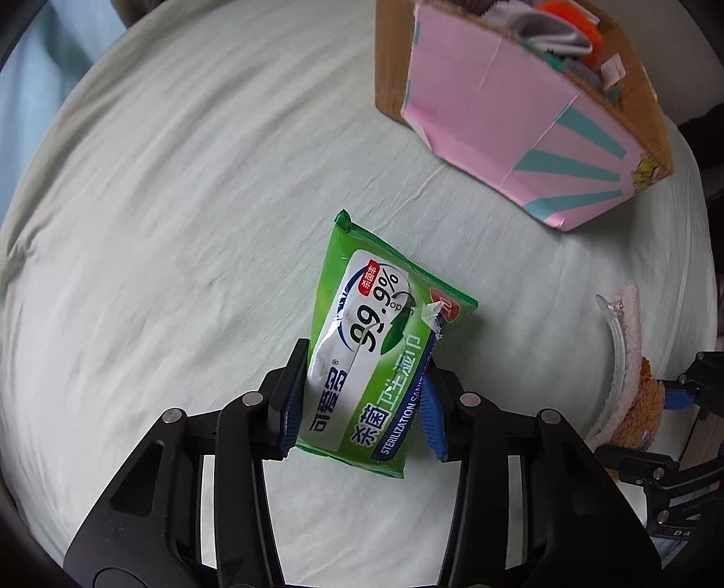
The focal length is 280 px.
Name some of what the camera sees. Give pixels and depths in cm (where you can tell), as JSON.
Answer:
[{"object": "pale green bedsheet", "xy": [181, 203], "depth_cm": 15.1}, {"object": "light blue cloth", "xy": [27, 90]}]

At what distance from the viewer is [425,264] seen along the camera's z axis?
143 mm

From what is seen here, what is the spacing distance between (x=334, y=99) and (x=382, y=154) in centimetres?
6.1

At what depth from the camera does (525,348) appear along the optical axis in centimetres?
13.3

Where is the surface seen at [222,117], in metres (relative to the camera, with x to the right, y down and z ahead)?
(-0.104, -0.123, 0.165)

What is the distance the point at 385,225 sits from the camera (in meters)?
0.147

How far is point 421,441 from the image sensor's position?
12.3 centimetres

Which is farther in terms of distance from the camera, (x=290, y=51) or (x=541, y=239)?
(x=290, y=51)

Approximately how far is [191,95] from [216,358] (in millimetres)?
222

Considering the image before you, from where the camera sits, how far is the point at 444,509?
11.3 centimetres

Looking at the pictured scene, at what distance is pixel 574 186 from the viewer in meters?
0.111

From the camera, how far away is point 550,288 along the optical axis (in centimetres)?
14.0

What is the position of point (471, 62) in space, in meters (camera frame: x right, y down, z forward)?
(0.049, -0.096, 0.087)

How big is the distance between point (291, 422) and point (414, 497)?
101mm

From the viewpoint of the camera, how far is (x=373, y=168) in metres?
0.155

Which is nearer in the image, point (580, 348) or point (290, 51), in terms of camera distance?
point (580, 348)

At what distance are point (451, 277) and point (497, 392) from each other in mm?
68

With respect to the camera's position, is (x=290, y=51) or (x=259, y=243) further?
(x=290, y=51)
